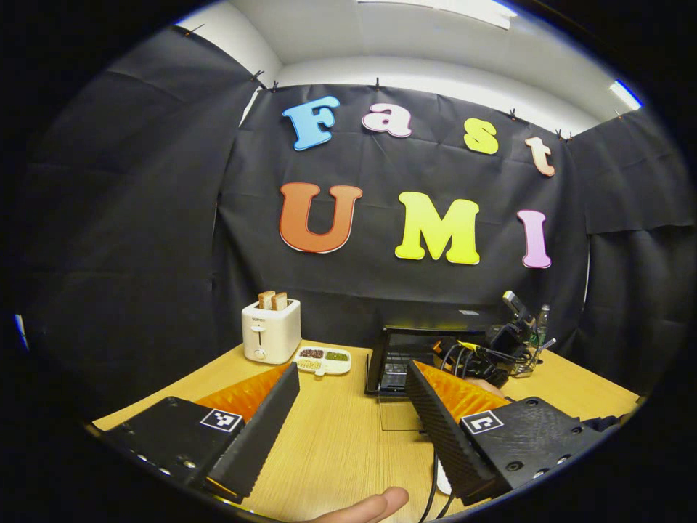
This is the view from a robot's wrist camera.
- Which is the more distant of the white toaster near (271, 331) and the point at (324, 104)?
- The point at (324, 104) is deeper.
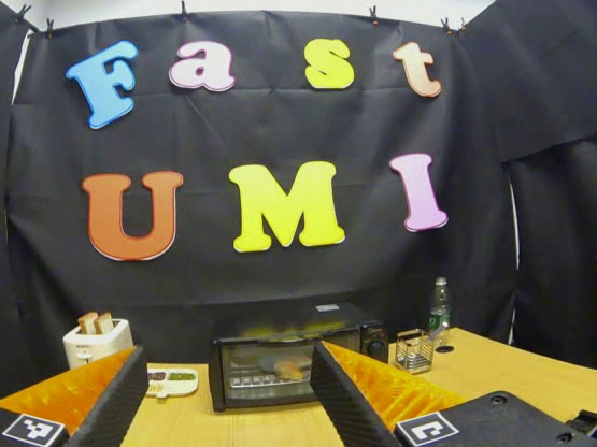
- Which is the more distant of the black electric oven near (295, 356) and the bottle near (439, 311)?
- The bottle is deeper.
